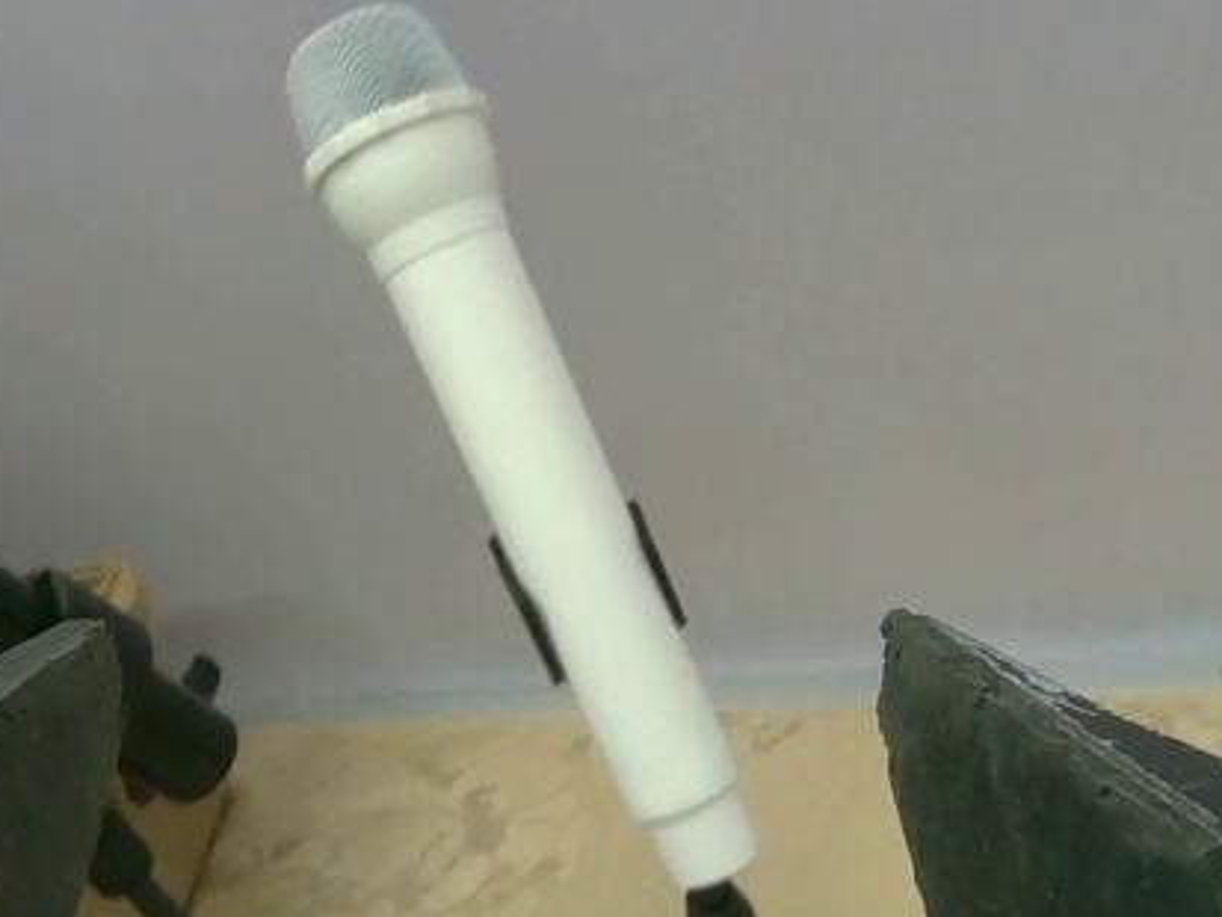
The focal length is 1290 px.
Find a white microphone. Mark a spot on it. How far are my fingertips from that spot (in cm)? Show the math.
Where the fingertips would meet: at (484, 719), depth ≈ 14.8 cm
White microphone: at (400, 178), depth ≈ 30.3 cm
Ahead = object depth - fingertip depth = 30.3 - 14.8 = 15.5 cm
Right of the fingertips ≈ -2.2 cm
Down from the fingertips ≈ -10.0 cm
Total distance = √(ahead² + right² + down²) = √(15.5² + (-2.2)² + (-10.0)²) = 18.6 cm
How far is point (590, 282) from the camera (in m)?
0.583
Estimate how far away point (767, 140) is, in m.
0.515
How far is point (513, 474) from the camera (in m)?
0.314
